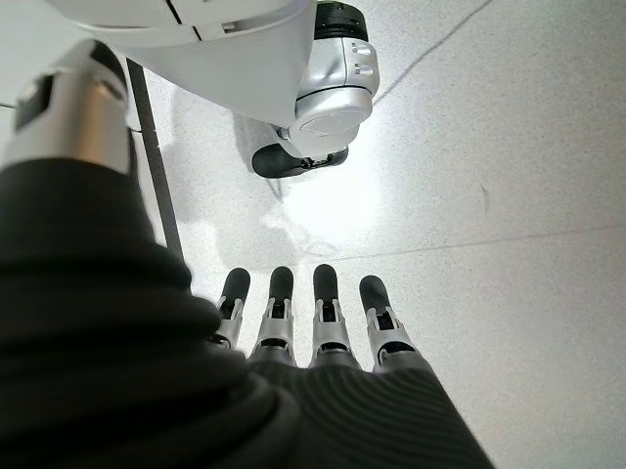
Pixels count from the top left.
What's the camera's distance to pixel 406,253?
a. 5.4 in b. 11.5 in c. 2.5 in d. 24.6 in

d

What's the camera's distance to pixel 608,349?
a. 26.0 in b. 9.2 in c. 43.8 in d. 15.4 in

a

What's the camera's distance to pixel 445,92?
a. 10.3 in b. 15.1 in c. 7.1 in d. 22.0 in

d

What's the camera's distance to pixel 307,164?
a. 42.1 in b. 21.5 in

b

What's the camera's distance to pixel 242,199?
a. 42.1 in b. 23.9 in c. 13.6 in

b

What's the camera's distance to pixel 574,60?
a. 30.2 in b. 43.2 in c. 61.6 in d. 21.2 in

d

